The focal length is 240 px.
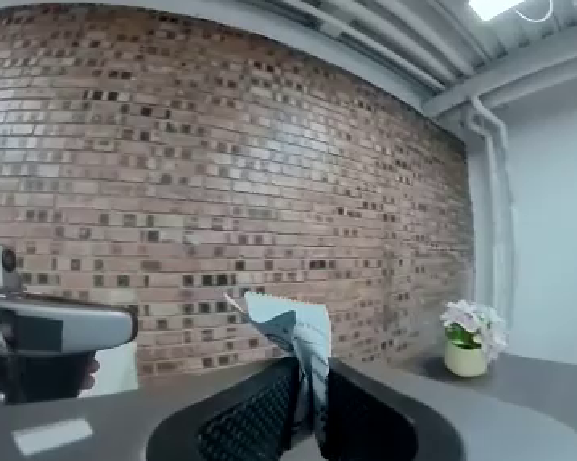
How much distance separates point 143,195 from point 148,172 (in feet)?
0.319

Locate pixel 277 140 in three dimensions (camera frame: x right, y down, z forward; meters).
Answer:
(-0.062, -0.463, 1.216)

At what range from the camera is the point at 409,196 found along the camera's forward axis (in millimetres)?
1633

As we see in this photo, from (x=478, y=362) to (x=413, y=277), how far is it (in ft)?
3.868

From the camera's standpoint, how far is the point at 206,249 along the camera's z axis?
1.019 m

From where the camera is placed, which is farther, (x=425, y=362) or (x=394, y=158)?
(x=394, y=158)

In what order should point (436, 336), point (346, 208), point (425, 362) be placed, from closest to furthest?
1. point (425, 362)
2. point (346, 208)
3. point (436, 336)

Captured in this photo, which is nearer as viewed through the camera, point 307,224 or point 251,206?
point 251,206

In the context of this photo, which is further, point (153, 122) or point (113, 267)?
point (153, 122)

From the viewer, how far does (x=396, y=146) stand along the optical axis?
1626 millimetres

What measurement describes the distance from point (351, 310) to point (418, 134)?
5.065ft

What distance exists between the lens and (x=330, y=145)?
1360mm

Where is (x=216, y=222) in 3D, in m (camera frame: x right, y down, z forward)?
(-0.316, -0.036, 1.050)

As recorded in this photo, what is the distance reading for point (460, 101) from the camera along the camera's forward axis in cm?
158.8

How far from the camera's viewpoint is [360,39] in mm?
1323

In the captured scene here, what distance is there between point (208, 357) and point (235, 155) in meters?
0.921

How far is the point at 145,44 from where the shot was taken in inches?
37.87

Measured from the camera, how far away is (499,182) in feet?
5.524

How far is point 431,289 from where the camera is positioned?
166.3cm

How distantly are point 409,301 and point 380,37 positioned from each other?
1.876 meters

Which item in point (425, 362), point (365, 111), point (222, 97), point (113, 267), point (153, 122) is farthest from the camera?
point (365, 111)

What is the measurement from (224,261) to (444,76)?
212.1 centimetres

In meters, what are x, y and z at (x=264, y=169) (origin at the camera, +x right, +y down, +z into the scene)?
(-0.119, -0.298, 1.172)
